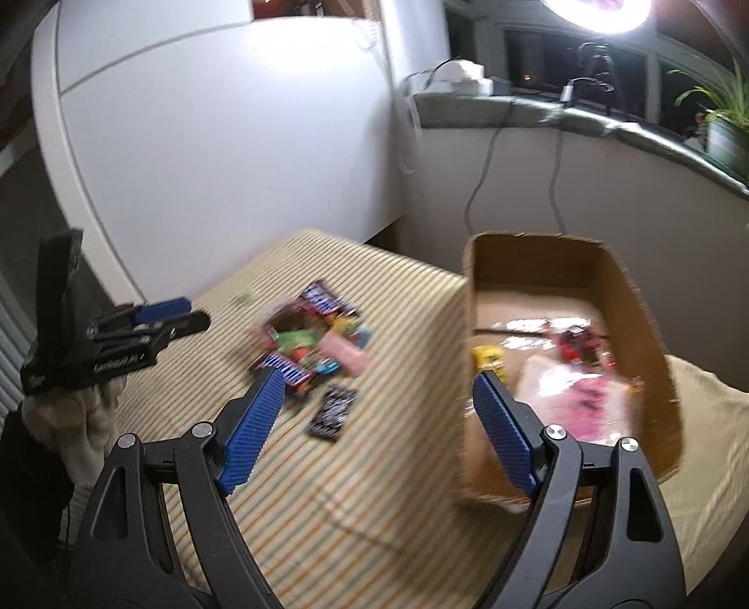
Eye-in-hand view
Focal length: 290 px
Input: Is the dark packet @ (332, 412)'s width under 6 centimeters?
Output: yes
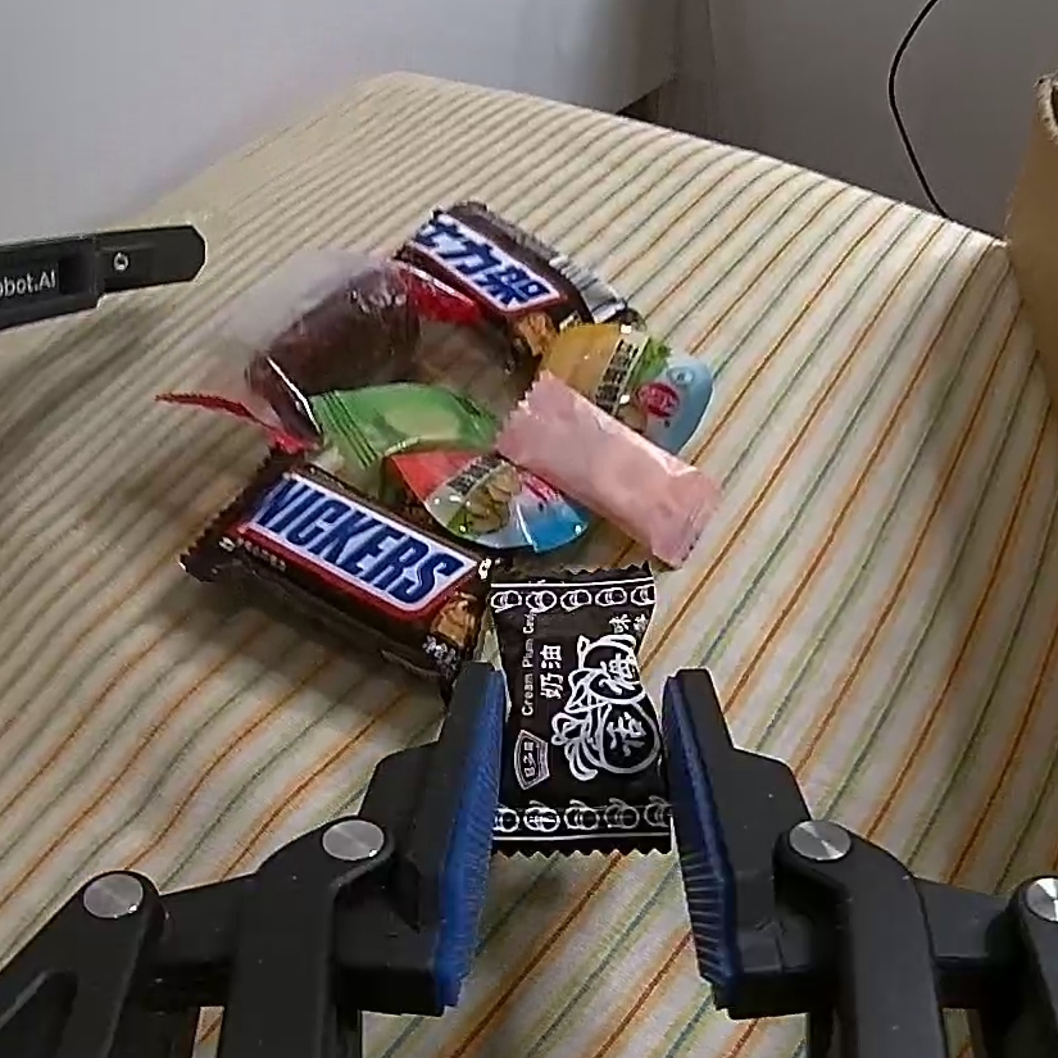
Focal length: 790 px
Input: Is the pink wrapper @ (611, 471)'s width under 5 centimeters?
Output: yes
